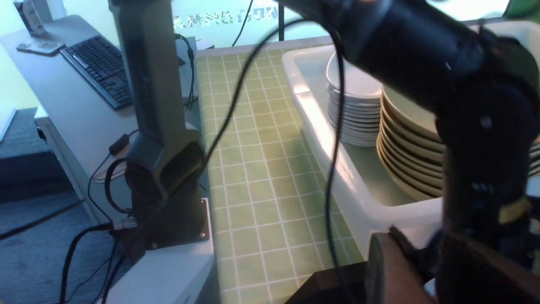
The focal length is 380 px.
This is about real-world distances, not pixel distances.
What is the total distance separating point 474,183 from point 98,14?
1.519 meters

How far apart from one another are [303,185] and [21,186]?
1.468m

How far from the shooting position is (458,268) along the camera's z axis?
0.097m

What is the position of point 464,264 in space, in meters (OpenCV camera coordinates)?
(0.046, 0.026, 0.095)

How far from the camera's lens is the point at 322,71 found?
2.281 ft

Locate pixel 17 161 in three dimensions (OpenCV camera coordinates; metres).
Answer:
(-1.032, 0.009, 1.527)

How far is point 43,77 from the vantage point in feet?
3.799

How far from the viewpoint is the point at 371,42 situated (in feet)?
0.856

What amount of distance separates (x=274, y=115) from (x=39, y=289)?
1020 millimetres

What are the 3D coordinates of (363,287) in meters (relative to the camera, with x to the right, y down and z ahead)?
(0.105, 0.156, 0.467)

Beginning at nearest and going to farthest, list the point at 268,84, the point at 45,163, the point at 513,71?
the point at 513,71, the point at 268,84, the point at 45,163

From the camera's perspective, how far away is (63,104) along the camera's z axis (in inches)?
41.33

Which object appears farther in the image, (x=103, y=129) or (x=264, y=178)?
(x=103, y=129)

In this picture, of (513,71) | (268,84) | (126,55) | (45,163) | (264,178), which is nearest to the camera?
(513,71)

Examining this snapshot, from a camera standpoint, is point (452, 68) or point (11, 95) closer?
point (452, 68)

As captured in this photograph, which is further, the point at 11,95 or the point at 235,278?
the point at 11,95

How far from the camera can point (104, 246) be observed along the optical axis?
4.425 feet

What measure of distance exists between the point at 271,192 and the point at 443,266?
20.15 inches

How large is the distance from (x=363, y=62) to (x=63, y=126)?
931 mm

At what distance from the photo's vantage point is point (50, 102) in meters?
1.059

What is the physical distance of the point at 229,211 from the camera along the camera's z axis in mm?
588

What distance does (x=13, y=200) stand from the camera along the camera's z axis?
1.536 m

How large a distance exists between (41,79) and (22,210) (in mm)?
624
